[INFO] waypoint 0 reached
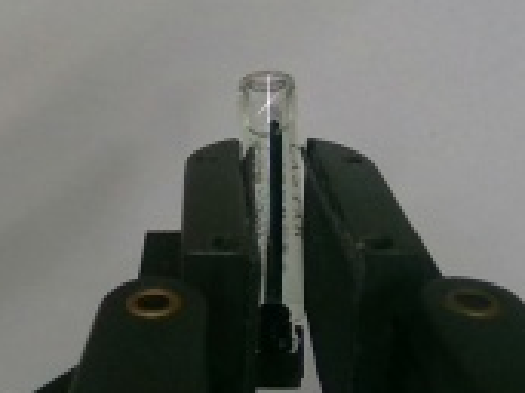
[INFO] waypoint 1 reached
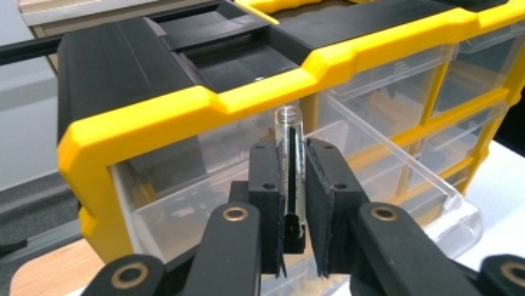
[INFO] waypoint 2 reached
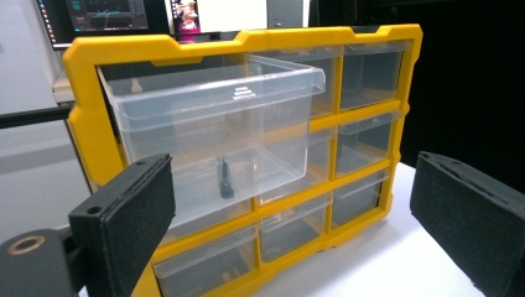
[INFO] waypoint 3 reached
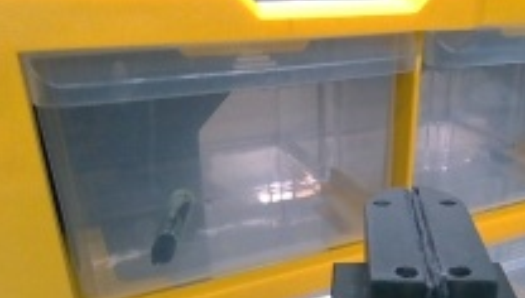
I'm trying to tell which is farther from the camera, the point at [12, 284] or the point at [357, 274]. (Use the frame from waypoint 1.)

I'd go with the point at [12, 284].

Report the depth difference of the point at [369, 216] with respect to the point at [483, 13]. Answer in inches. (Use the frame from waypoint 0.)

My estimate is -4.2in.

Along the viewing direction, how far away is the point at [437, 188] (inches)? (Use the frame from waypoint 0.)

Maybe 6.6in.

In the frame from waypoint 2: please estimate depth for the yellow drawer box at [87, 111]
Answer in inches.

7.4in.

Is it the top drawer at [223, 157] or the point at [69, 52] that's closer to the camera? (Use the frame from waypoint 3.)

The point at [69, 52].

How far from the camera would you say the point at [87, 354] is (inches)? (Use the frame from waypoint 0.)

Approximately 2.5in.

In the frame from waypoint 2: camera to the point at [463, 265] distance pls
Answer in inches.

2.9in.

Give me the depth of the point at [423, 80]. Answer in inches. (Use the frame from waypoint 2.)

Depth: 46.7in.

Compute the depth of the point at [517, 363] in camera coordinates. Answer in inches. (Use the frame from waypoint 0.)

Looks like 2.6in.

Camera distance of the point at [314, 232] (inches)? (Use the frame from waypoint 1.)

Close to 3.5in.

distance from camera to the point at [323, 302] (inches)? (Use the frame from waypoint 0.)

It's roughly 3.5in from the lens.

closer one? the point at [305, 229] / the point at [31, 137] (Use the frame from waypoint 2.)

The point at [305, 229] is closest.

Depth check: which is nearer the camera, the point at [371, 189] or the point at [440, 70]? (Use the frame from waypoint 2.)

The closer one is the point at [371, 189].

